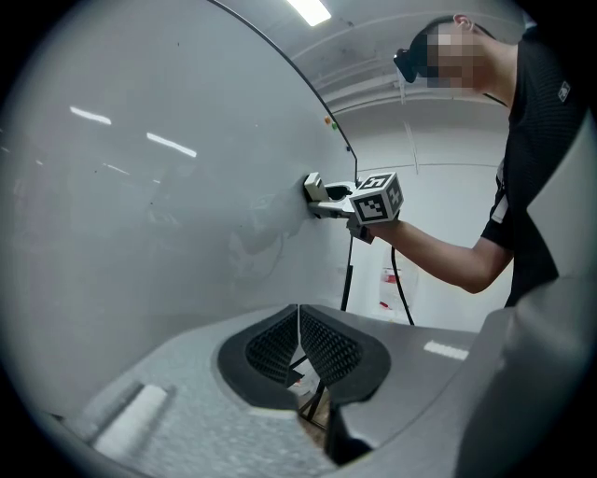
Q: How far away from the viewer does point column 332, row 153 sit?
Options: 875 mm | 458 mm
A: 458 mm
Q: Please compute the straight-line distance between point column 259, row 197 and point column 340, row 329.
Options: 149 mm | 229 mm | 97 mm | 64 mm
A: 229 mm
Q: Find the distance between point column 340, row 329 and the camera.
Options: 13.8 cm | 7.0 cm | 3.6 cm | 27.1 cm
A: 7.0 cm
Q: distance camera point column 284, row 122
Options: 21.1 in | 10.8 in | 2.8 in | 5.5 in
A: 10.8 in
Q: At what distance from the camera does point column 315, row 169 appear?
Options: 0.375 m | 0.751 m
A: 0.375 m
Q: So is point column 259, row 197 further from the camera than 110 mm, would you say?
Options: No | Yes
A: Yes
